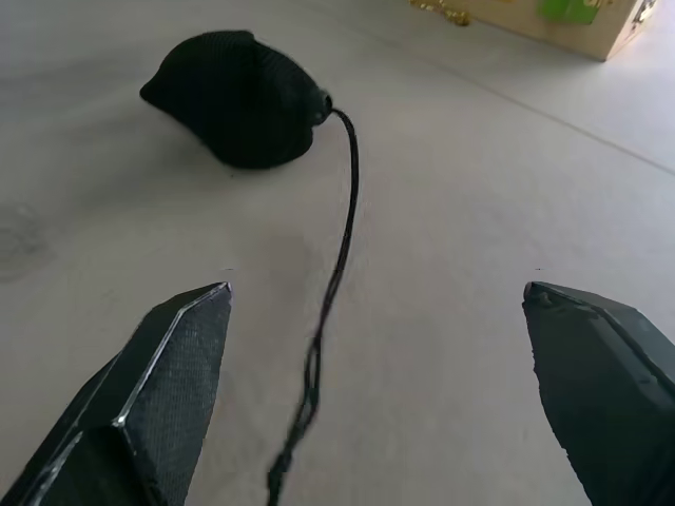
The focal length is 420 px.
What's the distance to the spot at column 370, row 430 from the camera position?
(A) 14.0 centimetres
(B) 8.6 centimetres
A
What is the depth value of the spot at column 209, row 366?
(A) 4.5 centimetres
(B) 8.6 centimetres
B
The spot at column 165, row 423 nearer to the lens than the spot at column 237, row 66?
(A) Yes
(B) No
A
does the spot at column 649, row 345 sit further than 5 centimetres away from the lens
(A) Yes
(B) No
A
